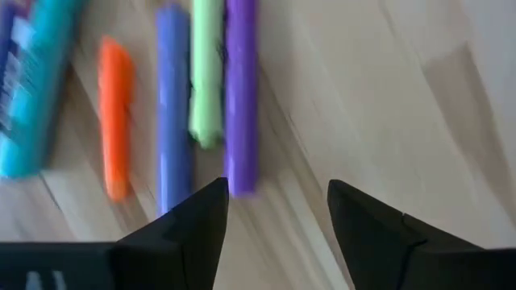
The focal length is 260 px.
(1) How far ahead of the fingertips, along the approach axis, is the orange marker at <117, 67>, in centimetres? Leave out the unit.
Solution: 5.4
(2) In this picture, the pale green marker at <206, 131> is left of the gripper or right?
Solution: left
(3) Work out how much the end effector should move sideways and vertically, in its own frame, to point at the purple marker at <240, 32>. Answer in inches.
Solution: left: 0.8 / up: 2.6
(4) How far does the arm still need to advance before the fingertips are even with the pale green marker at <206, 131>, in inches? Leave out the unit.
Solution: 1.4
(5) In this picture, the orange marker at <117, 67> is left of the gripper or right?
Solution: left
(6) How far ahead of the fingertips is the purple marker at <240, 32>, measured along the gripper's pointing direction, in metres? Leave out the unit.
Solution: 0.056
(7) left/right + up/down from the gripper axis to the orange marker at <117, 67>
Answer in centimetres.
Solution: left: 9.0 / up: 4.8
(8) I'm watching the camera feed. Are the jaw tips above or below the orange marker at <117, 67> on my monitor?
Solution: below
